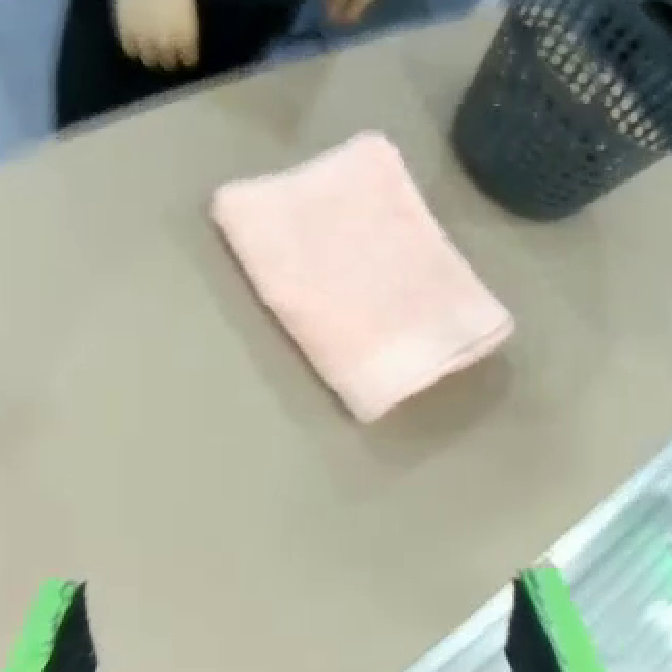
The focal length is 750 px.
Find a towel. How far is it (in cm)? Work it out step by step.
Position in the image: (359, 270)
Opposite edges: (291, 168), (435, 382)
Apparent size = √((435 - 291)² + (382 - 168)²) = 258 px
Physical size ≈ 24.0 cm
Distance from the camera = focal length × physical size / apparent size = 750 × 24.0 / 258 = 69.8 cm
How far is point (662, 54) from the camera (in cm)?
75.1
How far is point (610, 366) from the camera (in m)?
0.804
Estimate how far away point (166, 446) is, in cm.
61.9
